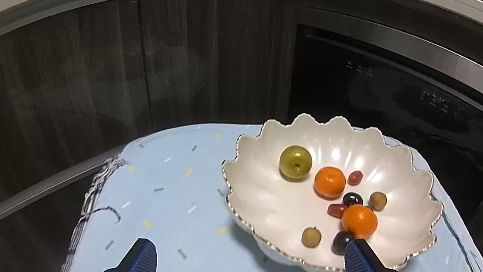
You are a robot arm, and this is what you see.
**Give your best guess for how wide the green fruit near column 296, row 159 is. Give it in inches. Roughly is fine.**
2 inches

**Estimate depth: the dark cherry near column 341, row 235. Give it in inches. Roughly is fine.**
11 inches

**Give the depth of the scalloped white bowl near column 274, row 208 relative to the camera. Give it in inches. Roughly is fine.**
14 inches

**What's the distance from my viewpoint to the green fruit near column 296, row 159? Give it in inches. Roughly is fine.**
15 inches

